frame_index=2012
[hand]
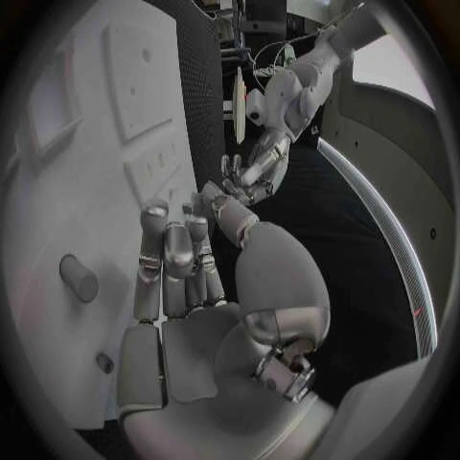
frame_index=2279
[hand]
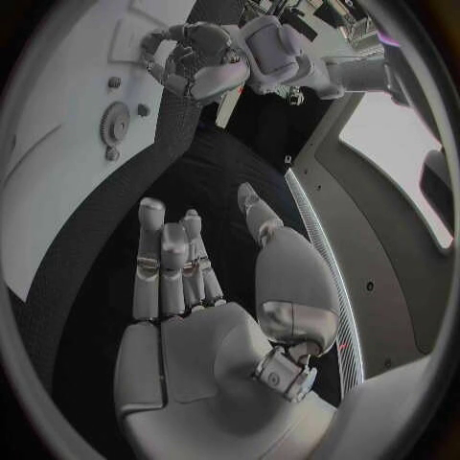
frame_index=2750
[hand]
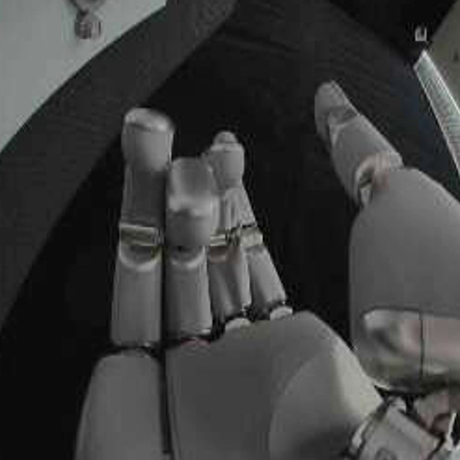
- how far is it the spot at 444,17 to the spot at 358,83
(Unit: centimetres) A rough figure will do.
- 137 cm
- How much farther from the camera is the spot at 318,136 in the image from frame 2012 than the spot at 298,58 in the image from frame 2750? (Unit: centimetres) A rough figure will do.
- 59 cm
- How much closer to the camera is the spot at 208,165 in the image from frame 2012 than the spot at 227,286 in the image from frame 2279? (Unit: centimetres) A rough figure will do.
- 33 cm
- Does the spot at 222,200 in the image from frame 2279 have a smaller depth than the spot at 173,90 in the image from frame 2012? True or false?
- false
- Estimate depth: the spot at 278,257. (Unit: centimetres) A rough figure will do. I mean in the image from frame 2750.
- 72 cm
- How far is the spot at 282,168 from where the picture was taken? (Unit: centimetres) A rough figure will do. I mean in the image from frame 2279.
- 232 cm
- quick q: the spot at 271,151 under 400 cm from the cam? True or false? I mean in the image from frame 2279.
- true
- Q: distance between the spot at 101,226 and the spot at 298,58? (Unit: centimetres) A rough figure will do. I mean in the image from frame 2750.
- 113 cm
